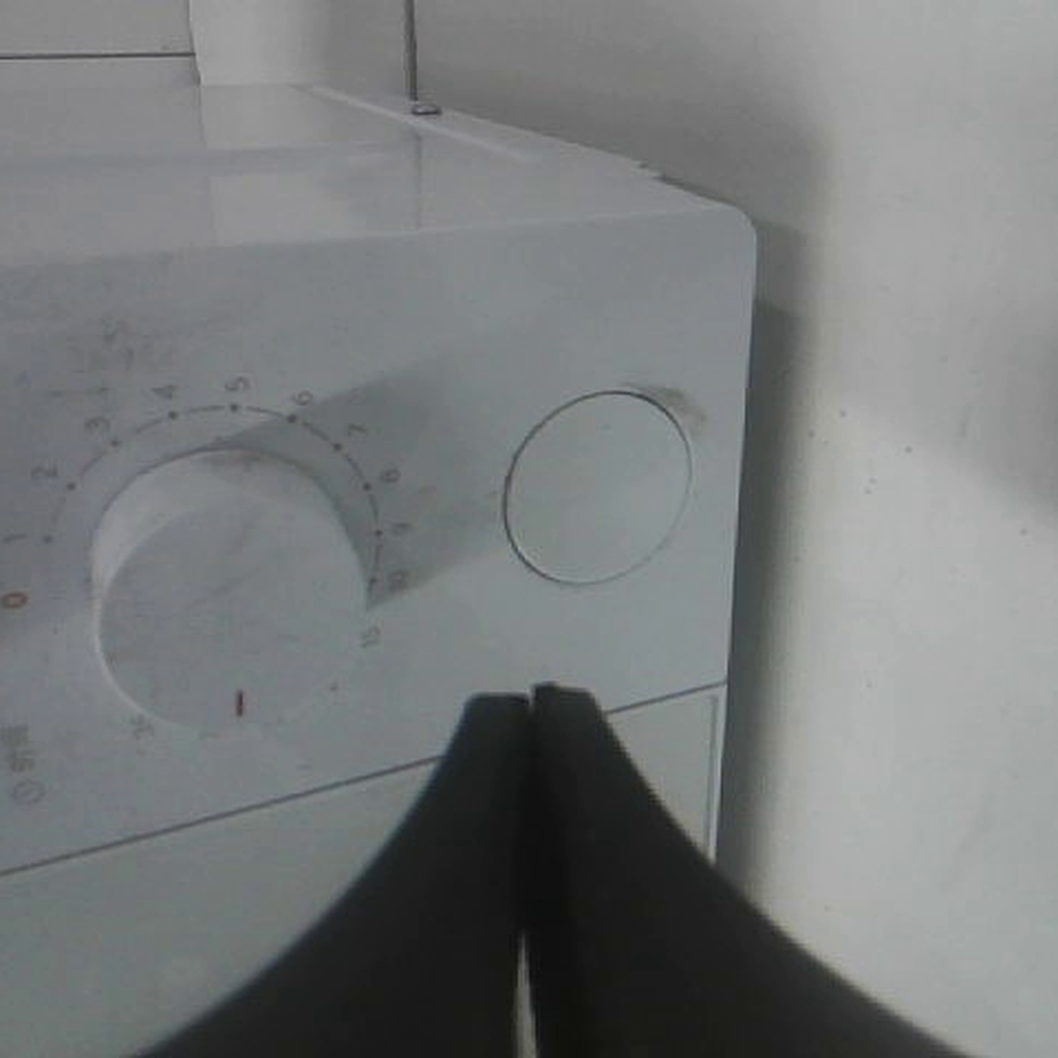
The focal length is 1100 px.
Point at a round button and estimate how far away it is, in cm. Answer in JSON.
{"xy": [596, 488], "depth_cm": 18.5}
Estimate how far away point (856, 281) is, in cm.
18.6
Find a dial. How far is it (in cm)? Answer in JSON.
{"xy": [232, 583], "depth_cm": 14.8}
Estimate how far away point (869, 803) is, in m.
0.205
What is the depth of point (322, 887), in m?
0.194
